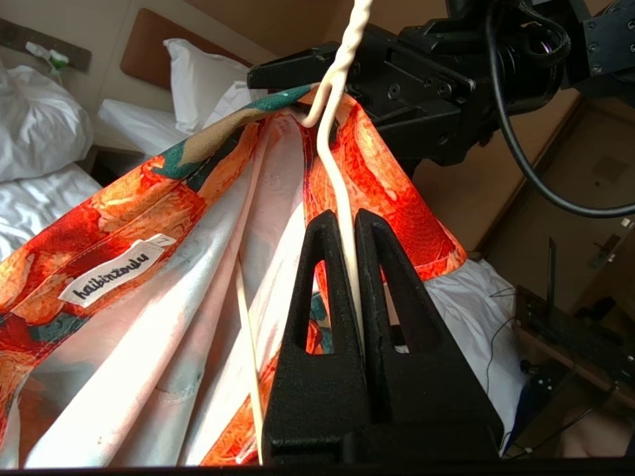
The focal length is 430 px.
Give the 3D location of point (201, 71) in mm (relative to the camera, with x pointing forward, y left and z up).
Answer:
(2180, 595, 847)

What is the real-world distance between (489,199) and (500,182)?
0.127m

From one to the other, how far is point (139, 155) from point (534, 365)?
1685 millimetres

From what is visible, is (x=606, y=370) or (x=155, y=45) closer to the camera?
(x=606, y=370)

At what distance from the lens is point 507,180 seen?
292.7cm

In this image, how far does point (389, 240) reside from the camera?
0.107 metres

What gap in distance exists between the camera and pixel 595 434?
129.0 cm

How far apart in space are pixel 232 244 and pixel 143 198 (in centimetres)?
3.8

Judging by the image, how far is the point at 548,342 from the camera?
3.326 ft

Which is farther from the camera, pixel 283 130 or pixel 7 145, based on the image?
pixel 7 145

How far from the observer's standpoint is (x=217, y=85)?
2264mm

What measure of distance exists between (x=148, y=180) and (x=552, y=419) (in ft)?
4.818

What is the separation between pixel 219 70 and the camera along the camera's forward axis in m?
2.289

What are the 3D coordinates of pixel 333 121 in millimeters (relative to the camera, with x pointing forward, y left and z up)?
(145, -5, 39)

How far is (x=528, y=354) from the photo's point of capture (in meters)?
1.377

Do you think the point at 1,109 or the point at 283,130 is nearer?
the point at 283,130

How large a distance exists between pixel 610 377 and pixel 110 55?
2321mm

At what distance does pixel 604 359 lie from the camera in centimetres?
109.4

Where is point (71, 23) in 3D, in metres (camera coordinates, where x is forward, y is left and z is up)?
(1.885, 1.095, 0.955)

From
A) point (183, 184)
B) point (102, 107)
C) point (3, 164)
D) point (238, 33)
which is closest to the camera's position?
point (183, 184)

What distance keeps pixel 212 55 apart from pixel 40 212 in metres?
1.785

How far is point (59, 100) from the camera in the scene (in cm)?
113.9

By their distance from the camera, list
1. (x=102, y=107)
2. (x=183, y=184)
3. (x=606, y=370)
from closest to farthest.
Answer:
1. (x=183, y=184)
2. (x=606, y=370)
3. (x=102, y=107)
